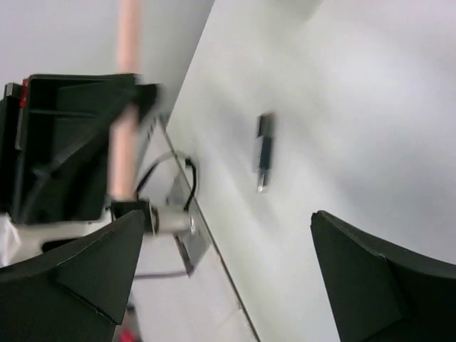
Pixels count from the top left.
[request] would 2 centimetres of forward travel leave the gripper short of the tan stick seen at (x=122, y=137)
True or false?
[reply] True.
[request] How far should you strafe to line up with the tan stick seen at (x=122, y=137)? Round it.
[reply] Should be 6 centimetres to the left.
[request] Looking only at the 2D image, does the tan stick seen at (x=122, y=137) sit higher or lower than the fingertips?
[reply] In the 2D image, the tan stick seen at (x=122, y=137) appears higher than the fingertips.
